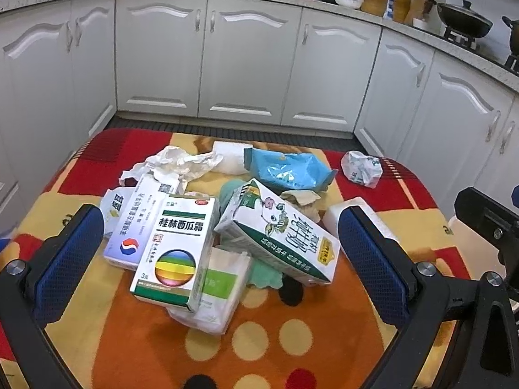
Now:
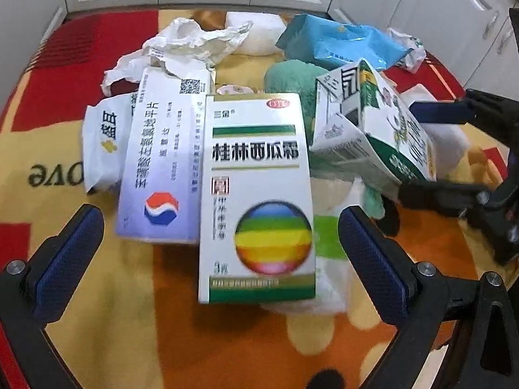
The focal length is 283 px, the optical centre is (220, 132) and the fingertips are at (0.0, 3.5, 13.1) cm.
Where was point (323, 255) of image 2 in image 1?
[214, 295]
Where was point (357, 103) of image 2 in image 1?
[239, 204]
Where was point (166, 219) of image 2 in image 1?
[130, 252]
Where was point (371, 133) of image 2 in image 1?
[239, 221]
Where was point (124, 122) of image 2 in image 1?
[126, 203]
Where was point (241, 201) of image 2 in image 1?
[165, 247]
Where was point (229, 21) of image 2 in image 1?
[214, 148]
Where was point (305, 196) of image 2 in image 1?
[197, 250]
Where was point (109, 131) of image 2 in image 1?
[116, 206]
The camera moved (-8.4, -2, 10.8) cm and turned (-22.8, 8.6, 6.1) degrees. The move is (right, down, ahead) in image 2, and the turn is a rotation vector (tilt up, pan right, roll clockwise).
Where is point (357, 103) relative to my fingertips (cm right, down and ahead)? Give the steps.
Match in image 1: (239, 204)
Lens distortion: significant, but it mostly cancels in the depth
With the camera's turn undone = (239, 204) rotated by (22.8, -8.6, -6.1) degrees = (197, 89)
Parallax in x = 197 − 357 = -160 px
Pixels from centre = 197 − 220 = -23 px
Depth = (focal length × move right − pixels from centre × move ahead) ÷ parallax = (283 × (-8.4) − (-23) × 10.8) ÷ (-160) = (-2377.2 − (-248.4)) ÷ (-160) = -2128.8 ÷ (-160) = 13.3 cm
Right of the camera ≈ 7.0 cm
Down from the camera ≈ -1.5 cm
Offset = (right, down, depth) − fingertips = (7.0, -1.5, 13.3) − (0.0, 3.5, 13.1) = (7.0, -5.0, 0.2) cm
If I closed now, would that point be between the fingertips? no
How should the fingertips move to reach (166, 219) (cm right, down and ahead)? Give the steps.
Match in image 1: (130, 252)
Lens distortion: too large to triangulate
Estimated depth ≈ 13.5 cm
Right of the camera ≈ -2.7 cm
Down from the camera ≈ 4.3 cm
Offset = (right, down, depth) − fingertips = (-2.7, 4.3, 13.5) − (0.0, 3.5, 13.1) = (-2.7, 0.8, 0.4) cm
If I closed now, would that point be between the fingertips? maybe
